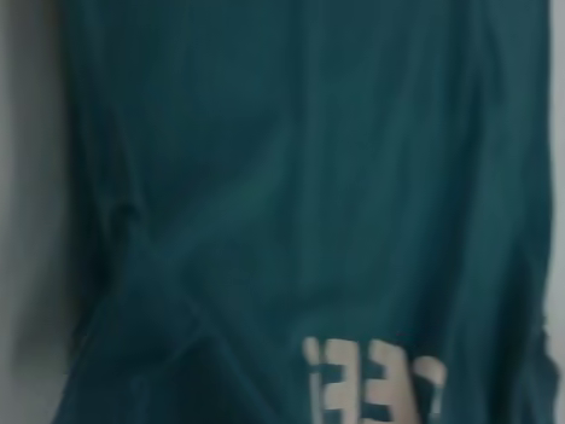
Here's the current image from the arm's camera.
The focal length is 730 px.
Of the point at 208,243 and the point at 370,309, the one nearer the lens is the point at 208,243.
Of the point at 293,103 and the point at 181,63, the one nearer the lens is the point at 181,63.
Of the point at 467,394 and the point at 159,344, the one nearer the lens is the point at 159,344.
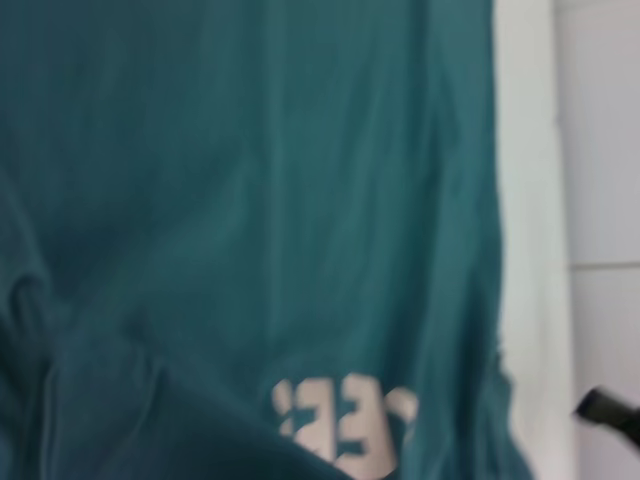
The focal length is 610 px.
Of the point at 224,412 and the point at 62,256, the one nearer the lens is the point at 62,256.
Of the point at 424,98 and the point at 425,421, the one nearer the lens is the point at 425,421.
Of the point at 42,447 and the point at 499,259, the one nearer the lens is the point at 42,447.
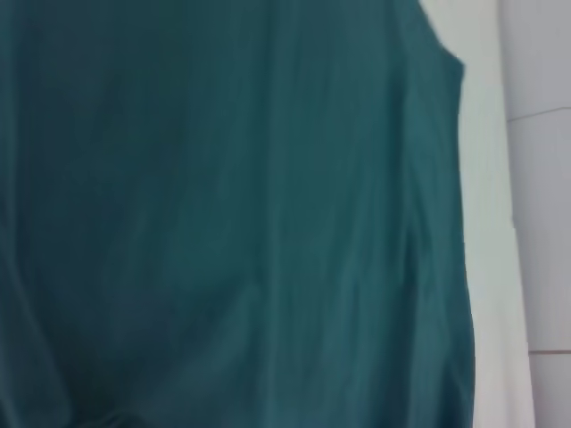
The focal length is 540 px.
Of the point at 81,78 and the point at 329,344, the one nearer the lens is the point at 81,78.
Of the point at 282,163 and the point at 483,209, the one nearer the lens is the point at 282,163.
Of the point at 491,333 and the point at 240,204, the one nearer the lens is the point at 240,204.
